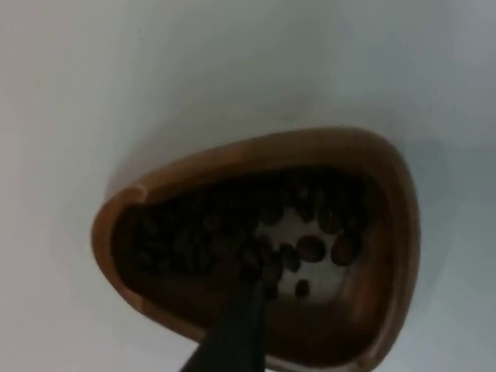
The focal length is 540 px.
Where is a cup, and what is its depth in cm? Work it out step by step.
Position in the image: (375, 213)
Opposite edges: (93, 249), (419, 249)
Apparent size = 419 − 93 = 326 px
Real size ≈ 9.7 cm
Distance from the camera = focal length × real size ÷ apparent size = 540 × 9.7 ÷ 326 = 16.1 cm
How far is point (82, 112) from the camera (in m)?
0.174
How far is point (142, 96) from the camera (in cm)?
17.3
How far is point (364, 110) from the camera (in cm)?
17.1
